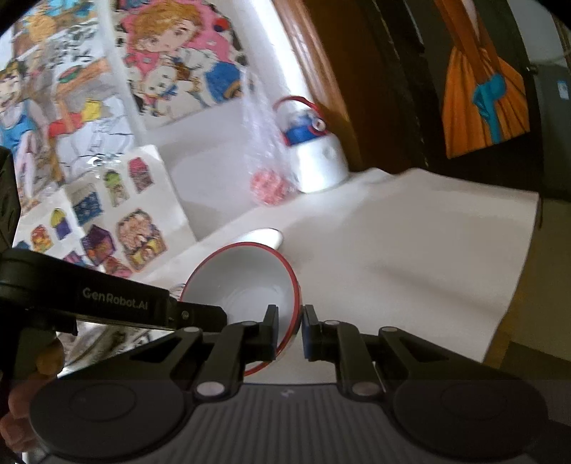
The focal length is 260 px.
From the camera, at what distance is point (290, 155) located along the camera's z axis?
470 millimetres

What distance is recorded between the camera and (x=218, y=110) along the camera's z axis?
486 mm

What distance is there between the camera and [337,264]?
287mm

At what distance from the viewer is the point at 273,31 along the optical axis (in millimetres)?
477

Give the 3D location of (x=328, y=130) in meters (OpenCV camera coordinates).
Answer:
(0.078, -0.226, 0.470)

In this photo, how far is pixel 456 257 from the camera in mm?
220

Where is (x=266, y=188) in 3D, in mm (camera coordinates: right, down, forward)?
(-43, -116, 508)

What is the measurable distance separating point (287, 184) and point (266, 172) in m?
0.05

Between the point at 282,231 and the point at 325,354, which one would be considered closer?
the point at 325,354

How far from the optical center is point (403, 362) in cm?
6.5

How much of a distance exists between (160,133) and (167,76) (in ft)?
0.41

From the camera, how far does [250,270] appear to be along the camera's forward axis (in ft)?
0.57

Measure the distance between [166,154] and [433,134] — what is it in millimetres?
697

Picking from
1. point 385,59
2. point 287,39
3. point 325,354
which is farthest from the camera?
point 385,59

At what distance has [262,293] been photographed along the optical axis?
0.17 m

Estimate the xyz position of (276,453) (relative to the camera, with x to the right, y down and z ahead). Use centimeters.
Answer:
(-0.2, 3.6, 3.6)

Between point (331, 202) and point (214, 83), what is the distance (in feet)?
1.17

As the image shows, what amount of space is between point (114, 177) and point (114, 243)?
123mm

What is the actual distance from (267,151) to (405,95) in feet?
1.45

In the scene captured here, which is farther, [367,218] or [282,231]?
[282,231]

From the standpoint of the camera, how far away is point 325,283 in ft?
0.88

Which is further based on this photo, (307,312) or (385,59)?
(385,59)

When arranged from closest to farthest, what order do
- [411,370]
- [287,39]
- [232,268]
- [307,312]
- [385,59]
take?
1. [411,370]
2. [307,312]
3. [232,268]
4. [287,39]
5. [385,59]
